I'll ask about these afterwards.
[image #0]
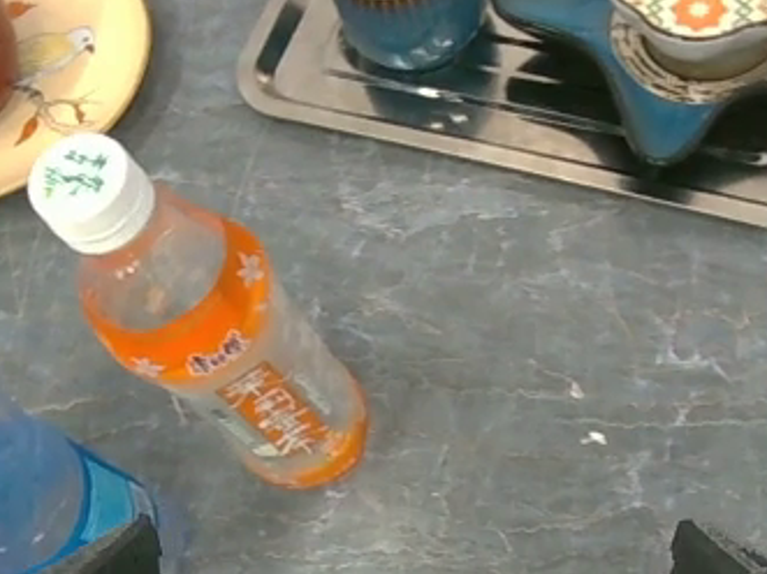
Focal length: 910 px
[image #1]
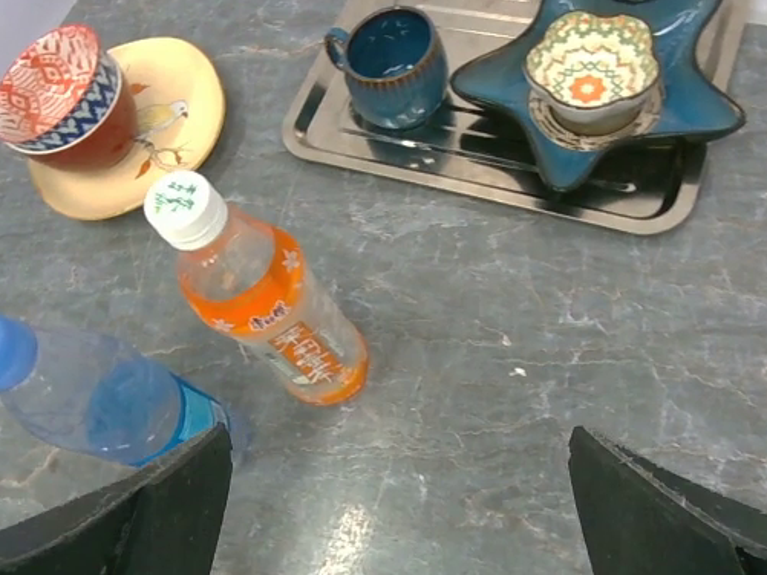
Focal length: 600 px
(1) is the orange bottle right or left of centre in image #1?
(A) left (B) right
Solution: (A) left
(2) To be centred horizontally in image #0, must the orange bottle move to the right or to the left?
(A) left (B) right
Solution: (B) right
